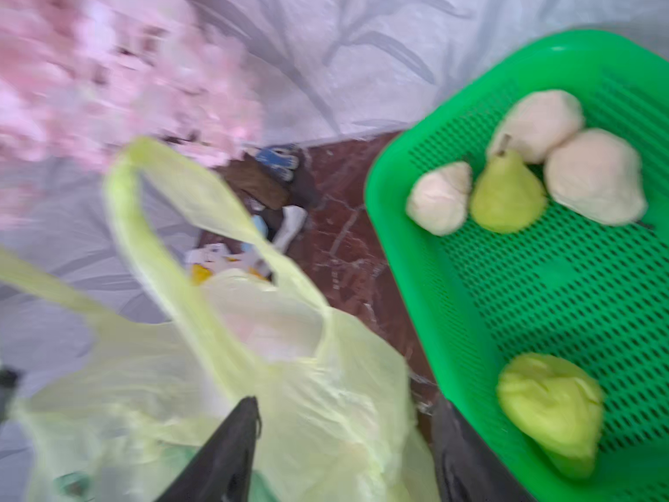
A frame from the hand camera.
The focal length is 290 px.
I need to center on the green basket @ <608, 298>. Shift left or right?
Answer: Right
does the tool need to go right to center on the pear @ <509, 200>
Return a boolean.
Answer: True
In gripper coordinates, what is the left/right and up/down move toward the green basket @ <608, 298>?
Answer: Right by 24.8cm, then down by 7.8cm
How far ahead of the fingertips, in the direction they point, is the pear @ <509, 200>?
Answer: 22.3cm
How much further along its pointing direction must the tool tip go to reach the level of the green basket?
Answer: 16.3cm
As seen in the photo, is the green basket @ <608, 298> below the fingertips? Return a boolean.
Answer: False
